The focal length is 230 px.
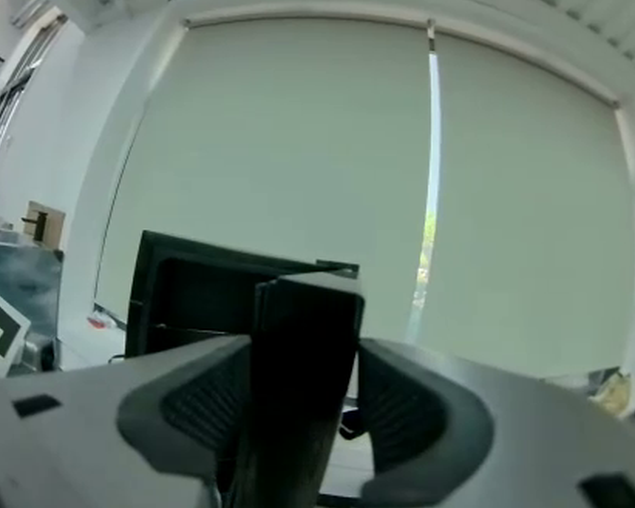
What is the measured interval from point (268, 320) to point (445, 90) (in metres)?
1.441

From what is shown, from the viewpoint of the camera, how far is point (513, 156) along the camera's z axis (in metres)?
0.948

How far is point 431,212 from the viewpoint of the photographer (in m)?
0.979

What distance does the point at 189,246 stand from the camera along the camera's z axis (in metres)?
0.326

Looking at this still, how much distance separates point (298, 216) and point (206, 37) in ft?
4.913

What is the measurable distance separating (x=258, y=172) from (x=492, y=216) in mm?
1136

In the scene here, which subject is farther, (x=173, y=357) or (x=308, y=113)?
(x=308, y=113)

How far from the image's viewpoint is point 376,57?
101.2 centimetres

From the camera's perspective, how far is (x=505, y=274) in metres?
0.946

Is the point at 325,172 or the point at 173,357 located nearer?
the point at 173,357

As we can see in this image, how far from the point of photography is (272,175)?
1.036 metres

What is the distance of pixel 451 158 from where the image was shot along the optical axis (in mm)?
975

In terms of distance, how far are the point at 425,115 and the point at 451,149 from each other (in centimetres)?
21.9

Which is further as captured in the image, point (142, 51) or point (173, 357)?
point (142, 51)

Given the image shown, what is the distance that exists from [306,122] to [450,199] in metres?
0.781

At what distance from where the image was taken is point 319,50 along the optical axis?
1037 mm

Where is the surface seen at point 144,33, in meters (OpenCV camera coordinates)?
(-1.185, -1.467, 0.912)

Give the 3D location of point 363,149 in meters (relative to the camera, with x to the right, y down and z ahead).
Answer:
(0.222, -0.486, 1.008)

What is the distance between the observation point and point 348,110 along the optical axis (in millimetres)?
1017

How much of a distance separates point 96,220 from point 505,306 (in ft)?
7.351

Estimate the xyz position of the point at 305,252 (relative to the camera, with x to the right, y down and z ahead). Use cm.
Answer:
(-5.4, -0.6, 101.8)
